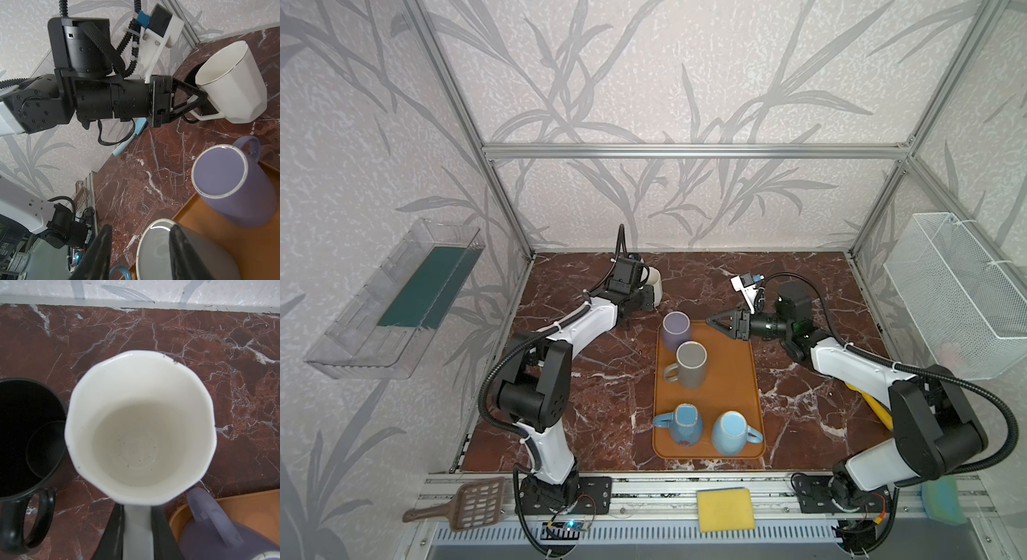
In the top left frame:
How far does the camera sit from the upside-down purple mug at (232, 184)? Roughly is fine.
It's roughly 18 centimeters from the lens.
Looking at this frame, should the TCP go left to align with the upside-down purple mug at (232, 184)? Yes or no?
no
